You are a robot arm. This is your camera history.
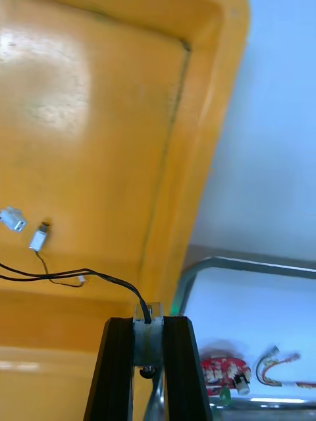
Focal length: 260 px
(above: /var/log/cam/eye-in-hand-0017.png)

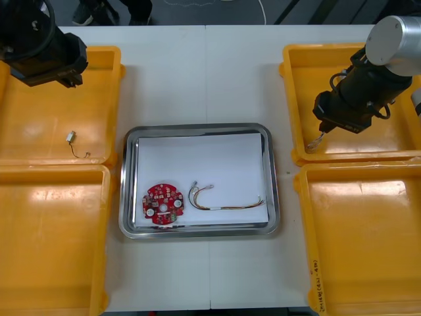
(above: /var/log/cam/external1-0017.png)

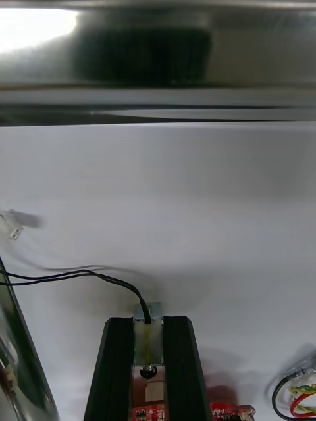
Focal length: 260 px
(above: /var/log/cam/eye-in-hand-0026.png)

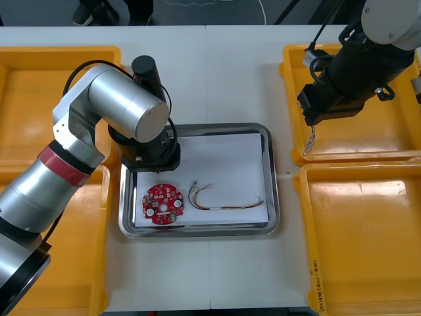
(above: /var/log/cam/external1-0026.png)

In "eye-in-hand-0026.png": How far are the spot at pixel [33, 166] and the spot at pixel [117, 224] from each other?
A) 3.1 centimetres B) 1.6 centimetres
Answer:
A) 3.1 centimetres
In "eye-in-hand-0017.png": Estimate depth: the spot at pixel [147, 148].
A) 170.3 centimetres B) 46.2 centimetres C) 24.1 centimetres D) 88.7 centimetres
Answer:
C) 24.1 centimetres
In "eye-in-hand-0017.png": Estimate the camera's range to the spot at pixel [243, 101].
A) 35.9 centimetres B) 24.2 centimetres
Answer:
B) 24.2 centimetres
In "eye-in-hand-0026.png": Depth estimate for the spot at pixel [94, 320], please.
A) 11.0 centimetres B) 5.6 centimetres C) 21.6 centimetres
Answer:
A) 11.0 centimetres
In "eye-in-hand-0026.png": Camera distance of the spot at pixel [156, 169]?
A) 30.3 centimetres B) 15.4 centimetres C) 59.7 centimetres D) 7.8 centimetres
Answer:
D) 7.8 centimetres
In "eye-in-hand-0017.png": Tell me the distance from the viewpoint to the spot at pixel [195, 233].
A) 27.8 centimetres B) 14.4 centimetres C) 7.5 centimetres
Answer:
A) 27.8 centimetres
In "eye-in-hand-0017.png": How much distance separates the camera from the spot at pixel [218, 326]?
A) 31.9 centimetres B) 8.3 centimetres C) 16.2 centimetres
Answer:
A) 31.9 centimetres
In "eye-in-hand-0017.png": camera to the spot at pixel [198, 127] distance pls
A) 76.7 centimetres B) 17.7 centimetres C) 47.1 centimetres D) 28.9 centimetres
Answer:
B) 17.7 centimetres
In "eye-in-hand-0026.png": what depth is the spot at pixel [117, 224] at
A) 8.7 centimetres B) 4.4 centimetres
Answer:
A) 8.7 centimetres
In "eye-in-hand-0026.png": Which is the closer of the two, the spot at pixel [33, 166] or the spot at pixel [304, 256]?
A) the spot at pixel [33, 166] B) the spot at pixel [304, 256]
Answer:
A) the spot at pixel [33, 166]
